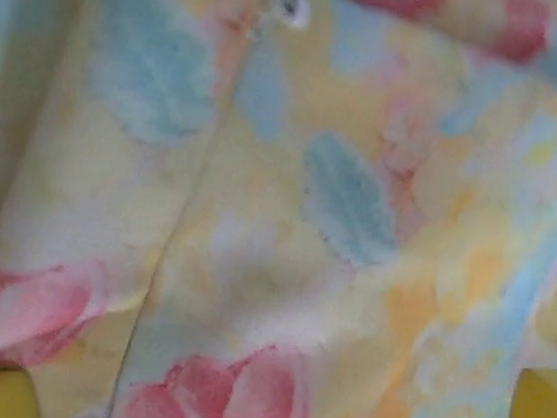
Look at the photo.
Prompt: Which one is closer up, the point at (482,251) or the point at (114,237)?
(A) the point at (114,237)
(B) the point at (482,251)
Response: (A) the point at (114,237)

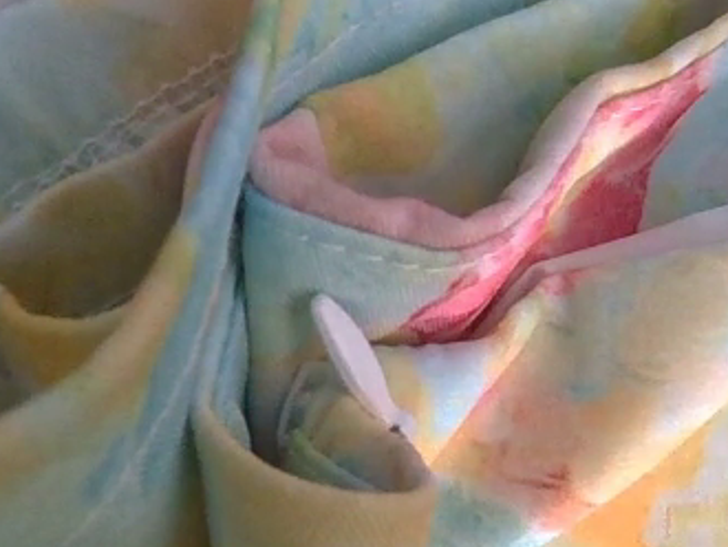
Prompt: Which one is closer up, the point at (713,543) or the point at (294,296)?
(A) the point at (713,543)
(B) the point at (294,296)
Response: (B) the point at (294,296)

